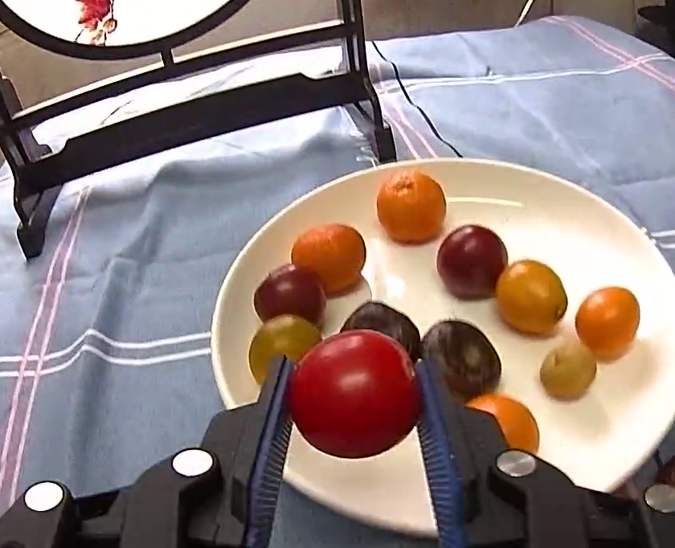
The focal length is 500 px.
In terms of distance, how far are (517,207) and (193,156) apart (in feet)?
1.02

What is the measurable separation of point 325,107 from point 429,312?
0.849ft

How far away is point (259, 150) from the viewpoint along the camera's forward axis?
0.46 metres

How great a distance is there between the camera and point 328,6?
1.02 m

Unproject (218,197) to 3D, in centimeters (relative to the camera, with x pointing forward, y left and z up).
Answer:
(41.2, 10.3, 6.5)

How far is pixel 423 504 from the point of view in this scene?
19.0cm

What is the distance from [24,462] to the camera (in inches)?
9.15

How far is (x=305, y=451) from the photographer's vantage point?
21.4 cm

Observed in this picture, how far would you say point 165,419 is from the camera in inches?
9.94

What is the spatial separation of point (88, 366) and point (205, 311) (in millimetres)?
85

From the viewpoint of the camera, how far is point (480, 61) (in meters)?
0.57

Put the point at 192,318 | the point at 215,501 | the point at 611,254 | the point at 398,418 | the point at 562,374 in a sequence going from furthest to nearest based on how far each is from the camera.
the point at 192,318 → the point at 611,254 → the point at 562,374 → the point at 398,418 → the point at 215,501

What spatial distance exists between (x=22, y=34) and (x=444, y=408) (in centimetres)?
43.4

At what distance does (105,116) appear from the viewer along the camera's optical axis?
570 millimetres

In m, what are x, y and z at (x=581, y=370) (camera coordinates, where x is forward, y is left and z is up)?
(0.210, -0.114, -0.046)

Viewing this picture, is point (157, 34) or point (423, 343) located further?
point (157, 34)

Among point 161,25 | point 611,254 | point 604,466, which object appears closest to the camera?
point 604,466

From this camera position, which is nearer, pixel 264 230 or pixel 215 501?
pixel 215 501

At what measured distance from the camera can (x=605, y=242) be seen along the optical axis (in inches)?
11.00

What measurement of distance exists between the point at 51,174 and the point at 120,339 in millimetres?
237

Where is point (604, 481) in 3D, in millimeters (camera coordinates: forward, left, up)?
(164, -106, -85)

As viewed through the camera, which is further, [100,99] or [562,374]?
[100,99]

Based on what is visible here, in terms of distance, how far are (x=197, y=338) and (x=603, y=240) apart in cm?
26.3
